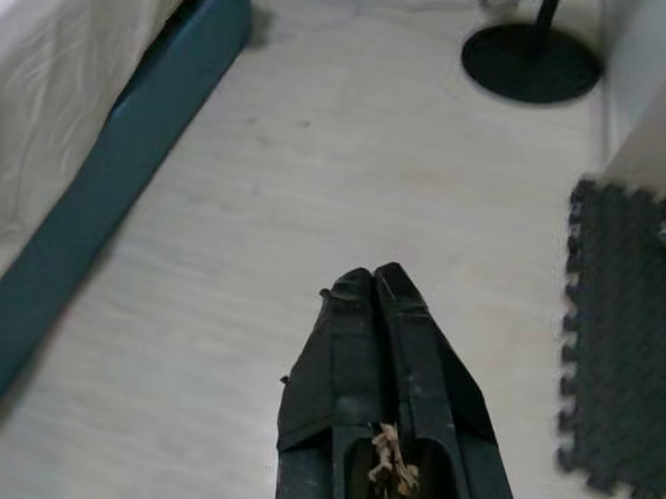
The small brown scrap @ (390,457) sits 0.07 meters from the camera.
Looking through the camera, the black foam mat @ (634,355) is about 0.82 meters away.
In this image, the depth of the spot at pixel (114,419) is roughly 0.80 meters.
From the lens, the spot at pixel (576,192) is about 1.00 meters away.
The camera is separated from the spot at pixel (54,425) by 0.80 meters.
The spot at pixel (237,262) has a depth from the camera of 0.93 meters.
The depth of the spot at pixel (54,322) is 0.87 meters.
